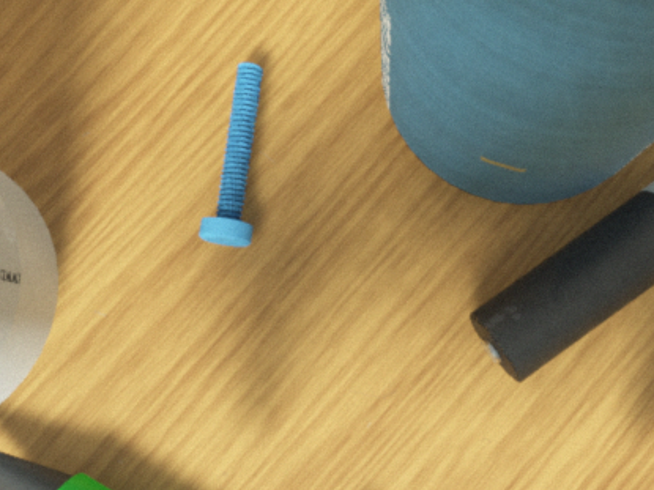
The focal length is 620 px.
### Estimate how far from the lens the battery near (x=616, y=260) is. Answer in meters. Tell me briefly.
Around 0.122 metres.

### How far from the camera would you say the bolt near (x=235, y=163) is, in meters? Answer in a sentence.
It's roughly 0.144 metres from the lens.

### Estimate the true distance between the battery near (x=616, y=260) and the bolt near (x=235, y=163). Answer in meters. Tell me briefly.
Best guess: 0.085 metres.

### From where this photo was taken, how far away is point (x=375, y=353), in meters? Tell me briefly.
Somewhere near 0.142 metres.

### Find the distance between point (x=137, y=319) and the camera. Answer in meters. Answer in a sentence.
The camera is 0.148 metres from point (x=137, y=319).

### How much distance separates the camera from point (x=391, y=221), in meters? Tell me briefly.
About 0.147 metres from the camera.

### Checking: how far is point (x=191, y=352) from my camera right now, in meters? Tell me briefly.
Roughly 0.146 metres from the viewpoint.

